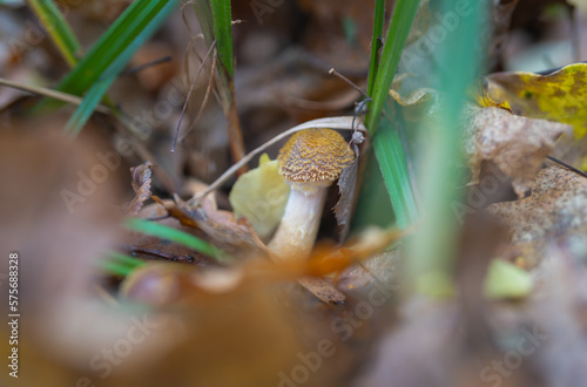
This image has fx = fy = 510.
the mushroom cap seen at (x=315, y=156) depth estimate (cm):
19.4
the yellow leaf seen at (x=261, y=196) distance to camera (cm):
22.0
the thin brown stick seen at (x=245, y=158) depth (from camera) (cm):
20.8
the small mushroom depth from viewpoint (cm):
20.5
depth margin the green grass blade seen at (x=395, y=172) over point (x=403, y=311) (cm):
4.0
